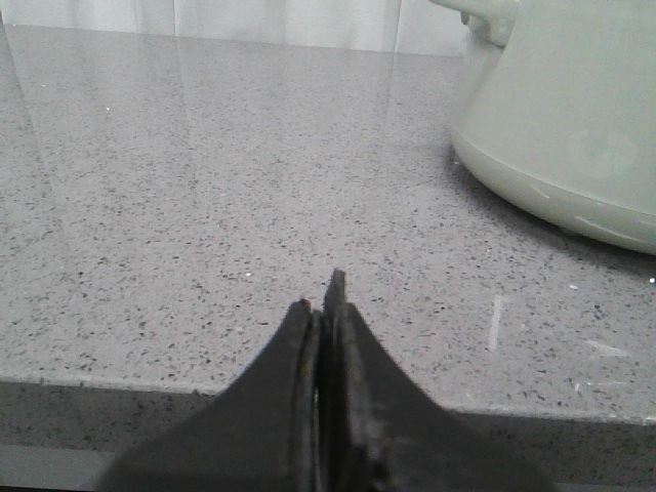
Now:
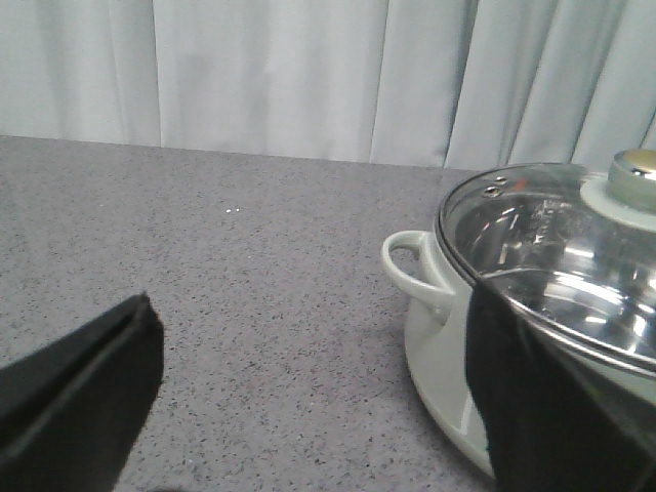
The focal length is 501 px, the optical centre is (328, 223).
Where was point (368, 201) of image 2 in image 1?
[396, 73]
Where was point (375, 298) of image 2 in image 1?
[410, 129]
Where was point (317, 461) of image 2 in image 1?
[357, 222]
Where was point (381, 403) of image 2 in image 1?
[425, 189]
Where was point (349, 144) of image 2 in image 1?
[372, 31]
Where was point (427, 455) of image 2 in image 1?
[482, 222]
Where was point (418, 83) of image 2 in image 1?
out of view
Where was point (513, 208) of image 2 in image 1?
out of view
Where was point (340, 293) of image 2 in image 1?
[372, 124]
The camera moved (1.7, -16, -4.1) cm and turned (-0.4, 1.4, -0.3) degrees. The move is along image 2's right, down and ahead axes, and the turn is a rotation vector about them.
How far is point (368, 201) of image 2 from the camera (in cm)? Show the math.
Same point in image 1: (396, 73)
Lens distortion: small
With the camera's turn undone = (396, 73) rotated by (0.4, -1.4, 0.3) degrees = (384, 70)
Disparity in y = 70 - 201 = -131 px
Pixels from centre = 70 - 223 = -153 px
Depth = (focal length * move down - pixels from centre * move ahead) / disparity = (501 * (-16) - (-153) * (-4.1)) / (-131) = (-8016 - 627.3) / (-131) = -8643.3 / (-131) = 66.0 cm
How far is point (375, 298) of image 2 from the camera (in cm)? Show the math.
Same point in image 1: (410, 129)
Lens distortion: small
With the camera's turn undone = (410, 129) rotated by (0.4, -1.4, 0.3) degrees = (398, 126)
Disparity in y = 126 - 298 = -172 px
Pixels from centre = 126 - 223 = -97 px
Depth = (focal length * move down - pixels from centre * move ahead) / disparity = (501 * (-16) - (-97) * (-4.1)) / (-172) = (-8016 - 397.7) / (-172) = -8413.7 / (-172) = 48.9 cm
